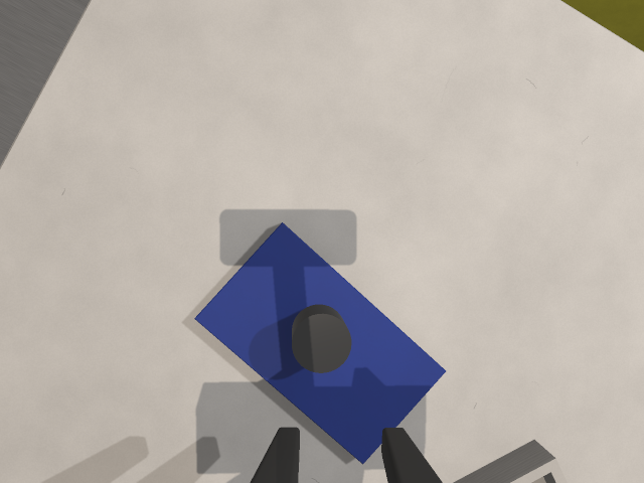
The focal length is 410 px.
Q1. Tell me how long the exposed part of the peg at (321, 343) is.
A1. 2.2 cm

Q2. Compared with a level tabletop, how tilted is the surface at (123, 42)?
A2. 0 degrees

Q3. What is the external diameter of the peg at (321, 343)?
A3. 2.6 cm

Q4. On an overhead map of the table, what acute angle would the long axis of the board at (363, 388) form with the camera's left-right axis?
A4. 42 degrees

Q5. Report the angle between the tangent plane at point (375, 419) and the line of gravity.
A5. 90 degrees

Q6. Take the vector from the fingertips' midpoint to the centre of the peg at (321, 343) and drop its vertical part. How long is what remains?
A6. 2.0 cm

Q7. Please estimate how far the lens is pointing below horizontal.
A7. 85 degrees

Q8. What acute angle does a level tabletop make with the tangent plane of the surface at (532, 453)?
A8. 90 degrees

